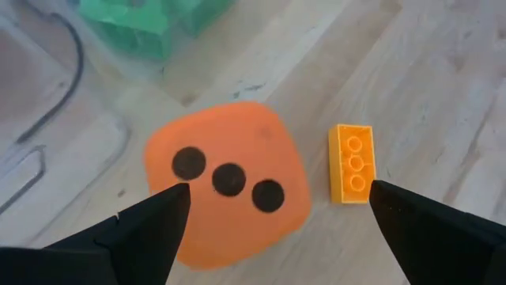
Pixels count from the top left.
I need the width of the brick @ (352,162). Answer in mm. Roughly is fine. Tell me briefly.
The brick @ (352,162): about 37 mm.

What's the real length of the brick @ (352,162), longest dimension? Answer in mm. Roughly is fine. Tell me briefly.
Approximately 65 mm.

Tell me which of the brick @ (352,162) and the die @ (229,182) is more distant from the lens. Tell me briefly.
The brick lies farther out.

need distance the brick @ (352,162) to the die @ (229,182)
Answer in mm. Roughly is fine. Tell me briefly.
Around 125 mm.

